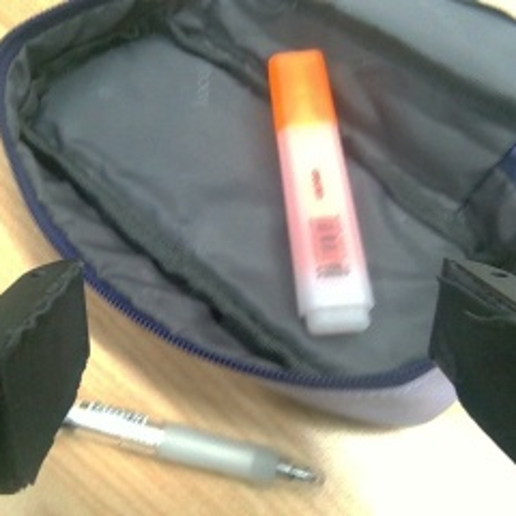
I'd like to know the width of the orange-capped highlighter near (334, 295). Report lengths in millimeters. 25
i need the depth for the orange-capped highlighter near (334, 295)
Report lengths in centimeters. 15.9
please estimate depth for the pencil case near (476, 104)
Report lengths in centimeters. 17.7
